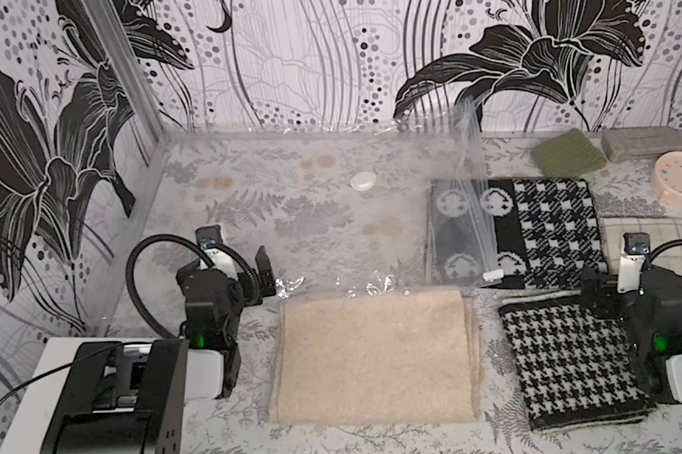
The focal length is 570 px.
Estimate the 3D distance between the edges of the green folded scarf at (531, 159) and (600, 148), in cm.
14.7
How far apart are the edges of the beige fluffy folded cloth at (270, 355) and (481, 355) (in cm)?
33.0
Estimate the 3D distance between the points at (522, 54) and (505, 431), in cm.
69.3
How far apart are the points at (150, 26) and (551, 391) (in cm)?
94.5
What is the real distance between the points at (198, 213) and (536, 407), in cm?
71.7
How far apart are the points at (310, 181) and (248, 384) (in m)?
0.421
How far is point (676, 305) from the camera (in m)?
0.715
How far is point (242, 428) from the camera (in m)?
0.852
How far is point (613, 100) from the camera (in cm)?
121.4
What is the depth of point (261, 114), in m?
1.227
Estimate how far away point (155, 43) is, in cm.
109.1
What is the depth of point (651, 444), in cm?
83.0
